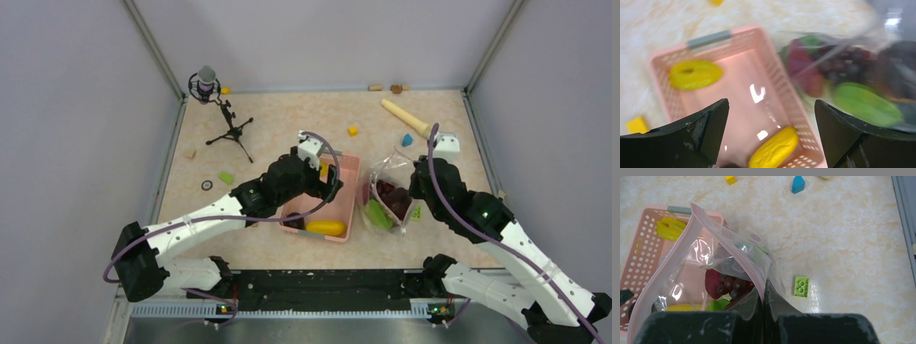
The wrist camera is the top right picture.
Operator: i need the depth for the yellow fruit at pixel [775, 147]
Robot: Close to 0.286 meters.
Operator: Which has more distance from the camera: the grey handle at pixel [709, 38] or the spot at [795, 26]?
Robot: The spot at [795, 26] lies farther out.
Operator: Let me know the depth of the green pod at pixel [866, 105].
Robot: 0.213 meters or so.
